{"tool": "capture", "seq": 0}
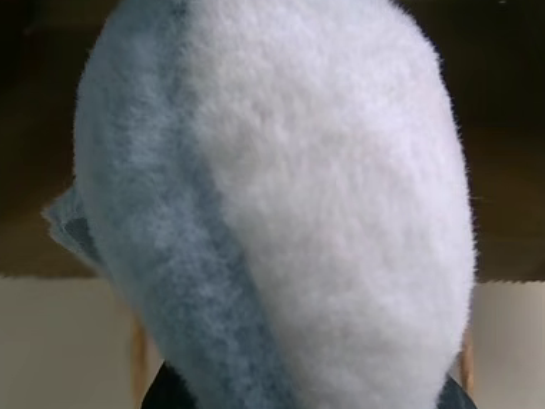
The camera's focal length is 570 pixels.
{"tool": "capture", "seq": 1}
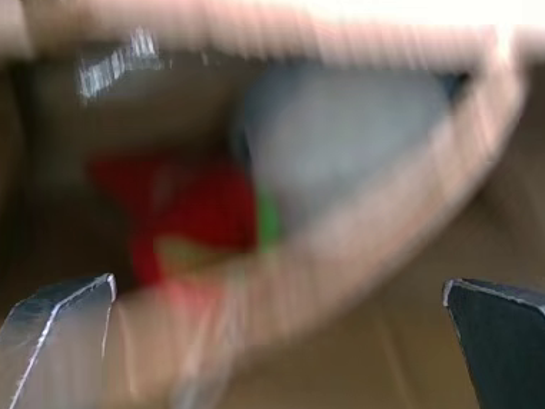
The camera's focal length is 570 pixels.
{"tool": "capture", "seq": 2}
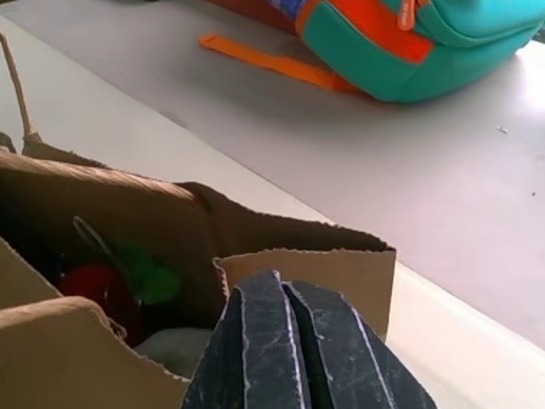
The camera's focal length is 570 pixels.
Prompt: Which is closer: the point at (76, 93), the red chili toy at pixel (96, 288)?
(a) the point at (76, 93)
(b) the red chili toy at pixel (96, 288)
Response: b

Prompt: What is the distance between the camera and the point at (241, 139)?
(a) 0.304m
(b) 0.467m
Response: b

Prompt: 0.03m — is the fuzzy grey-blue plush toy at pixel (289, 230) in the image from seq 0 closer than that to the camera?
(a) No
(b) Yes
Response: a

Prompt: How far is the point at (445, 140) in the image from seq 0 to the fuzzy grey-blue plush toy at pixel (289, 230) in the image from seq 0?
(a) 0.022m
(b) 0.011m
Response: a

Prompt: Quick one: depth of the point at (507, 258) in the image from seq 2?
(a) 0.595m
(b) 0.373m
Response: b

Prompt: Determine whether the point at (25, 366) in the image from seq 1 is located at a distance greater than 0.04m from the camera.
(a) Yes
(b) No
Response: a

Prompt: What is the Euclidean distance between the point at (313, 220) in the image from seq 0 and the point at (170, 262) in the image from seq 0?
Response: 0.015m

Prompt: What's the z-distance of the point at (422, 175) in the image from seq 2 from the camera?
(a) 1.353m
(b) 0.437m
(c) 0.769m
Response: b

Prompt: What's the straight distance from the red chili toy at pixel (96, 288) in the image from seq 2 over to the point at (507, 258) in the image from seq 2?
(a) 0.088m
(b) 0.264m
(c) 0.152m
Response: b

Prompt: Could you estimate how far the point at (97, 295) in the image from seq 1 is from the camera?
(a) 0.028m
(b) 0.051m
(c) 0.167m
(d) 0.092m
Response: d

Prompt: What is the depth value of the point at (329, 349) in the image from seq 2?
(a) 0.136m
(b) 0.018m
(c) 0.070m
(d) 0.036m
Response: c

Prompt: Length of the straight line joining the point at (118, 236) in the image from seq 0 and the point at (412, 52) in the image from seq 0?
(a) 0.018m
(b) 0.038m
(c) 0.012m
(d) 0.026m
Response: b

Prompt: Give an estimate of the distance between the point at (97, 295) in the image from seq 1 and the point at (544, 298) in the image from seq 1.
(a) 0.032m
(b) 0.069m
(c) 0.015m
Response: b

